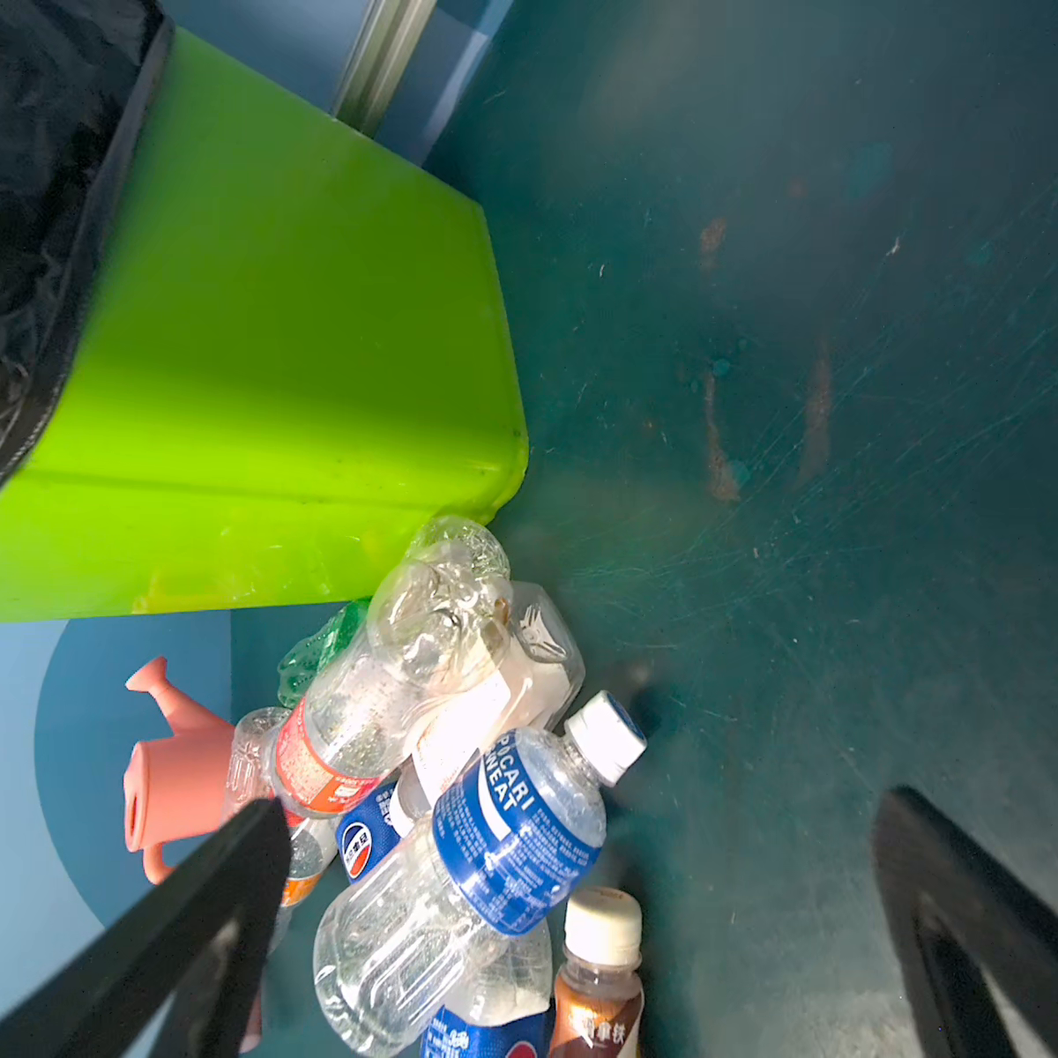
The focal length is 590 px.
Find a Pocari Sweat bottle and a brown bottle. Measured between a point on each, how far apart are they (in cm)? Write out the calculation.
Pocari Sweat bottle: pixel (489, 865), depth ≈ 23.1 cm
Brown bottle: pixel (600, 997), depth ≈ 23.5 cm
Difference in the image plane ≈ 6.8 cm
Depth difference = 23.5 - 23.1 = 0.4 cm
Distance = √(difference in the image plane² + depth difference²) = √(6.8² + 0.4²) = 6.8 cm
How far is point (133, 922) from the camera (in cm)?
7.3
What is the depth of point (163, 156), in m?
0.26
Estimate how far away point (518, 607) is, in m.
0.31
